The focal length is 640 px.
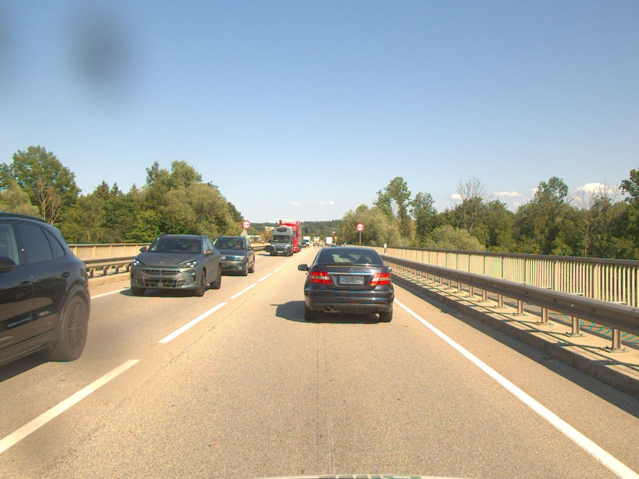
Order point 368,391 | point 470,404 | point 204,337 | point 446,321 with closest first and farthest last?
point 470,404 < point 368,391 < point 204,337 < point 446,321

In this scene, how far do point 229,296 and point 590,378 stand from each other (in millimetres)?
11975

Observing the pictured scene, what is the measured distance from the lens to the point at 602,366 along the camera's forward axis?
7423 mm

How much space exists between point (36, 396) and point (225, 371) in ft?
6.93

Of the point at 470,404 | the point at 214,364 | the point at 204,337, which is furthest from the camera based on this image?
the point at 204,337

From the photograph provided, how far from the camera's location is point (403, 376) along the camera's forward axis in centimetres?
751

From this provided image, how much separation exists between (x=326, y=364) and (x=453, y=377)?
1668 millimetres

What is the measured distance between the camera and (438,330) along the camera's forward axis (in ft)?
37.9

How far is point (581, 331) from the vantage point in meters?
9.52

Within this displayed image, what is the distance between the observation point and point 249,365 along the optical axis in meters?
8.10

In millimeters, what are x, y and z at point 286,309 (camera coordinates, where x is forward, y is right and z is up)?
(14868, -749, -1547)

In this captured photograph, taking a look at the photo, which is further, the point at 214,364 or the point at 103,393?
the point at 214,364

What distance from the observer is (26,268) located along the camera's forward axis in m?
6.31

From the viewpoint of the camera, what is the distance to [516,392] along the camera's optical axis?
22.0 feet

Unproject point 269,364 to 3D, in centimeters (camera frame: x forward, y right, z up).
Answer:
(810, -63, -149)

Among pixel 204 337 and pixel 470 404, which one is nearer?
pixel 470 404

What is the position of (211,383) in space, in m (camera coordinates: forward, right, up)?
(7.01, -1.16, -1.49)

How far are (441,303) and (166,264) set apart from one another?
722cm

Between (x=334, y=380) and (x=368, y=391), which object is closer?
(x=368, y=391)

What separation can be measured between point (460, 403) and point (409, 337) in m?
4.35

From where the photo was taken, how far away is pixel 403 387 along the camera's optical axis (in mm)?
6908

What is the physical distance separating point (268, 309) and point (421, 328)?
4199 mm

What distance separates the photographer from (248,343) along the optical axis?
9.79 meters
